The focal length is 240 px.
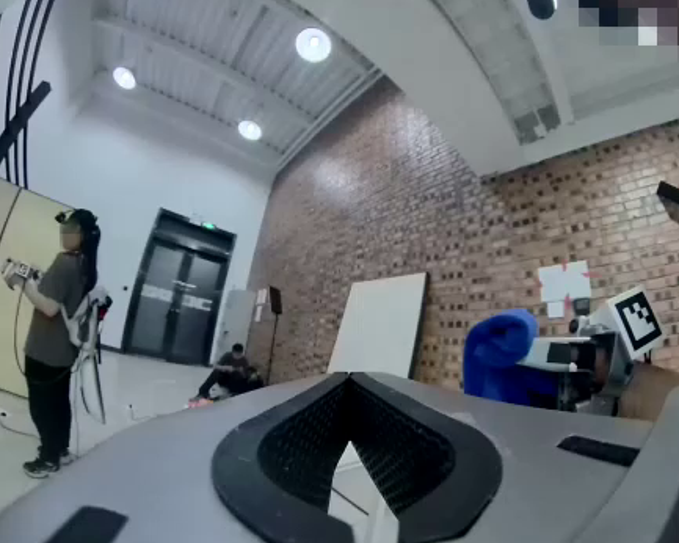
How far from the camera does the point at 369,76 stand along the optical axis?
3582 mm

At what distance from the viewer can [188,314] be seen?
190.43 inches

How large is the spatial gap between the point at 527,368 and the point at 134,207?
6219 mm

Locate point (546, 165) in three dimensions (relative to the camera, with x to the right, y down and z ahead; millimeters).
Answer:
(1470, -733, 1260)

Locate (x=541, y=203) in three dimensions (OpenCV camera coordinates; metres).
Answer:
(1.365, -0.444, 1.267)

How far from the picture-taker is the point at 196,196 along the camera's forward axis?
5050mm

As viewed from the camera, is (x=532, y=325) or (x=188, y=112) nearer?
(x=532, y=325)

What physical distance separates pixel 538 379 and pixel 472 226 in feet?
5.832

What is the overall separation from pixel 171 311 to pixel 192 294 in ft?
1.937

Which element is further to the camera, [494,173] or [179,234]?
[179,234]

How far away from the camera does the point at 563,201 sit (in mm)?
1145

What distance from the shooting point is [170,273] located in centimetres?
464.9

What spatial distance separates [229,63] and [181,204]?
331.2 cm

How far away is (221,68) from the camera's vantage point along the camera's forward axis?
3684 mm

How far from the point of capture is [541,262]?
1.215 m

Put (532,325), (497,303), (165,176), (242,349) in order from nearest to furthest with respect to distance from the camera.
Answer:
(532,325), (497,303), (242,349), (165,176)

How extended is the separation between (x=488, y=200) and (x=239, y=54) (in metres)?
5.348

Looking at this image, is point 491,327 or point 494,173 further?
point 494,173

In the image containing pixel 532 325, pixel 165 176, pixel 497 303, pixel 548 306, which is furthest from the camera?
pixel 165 176

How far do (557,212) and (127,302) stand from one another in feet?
21.245

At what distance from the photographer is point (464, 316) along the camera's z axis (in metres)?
1.556

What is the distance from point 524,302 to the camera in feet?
4.130

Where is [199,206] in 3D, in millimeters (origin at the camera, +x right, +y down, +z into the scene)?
(-3342, -1519, 5096)
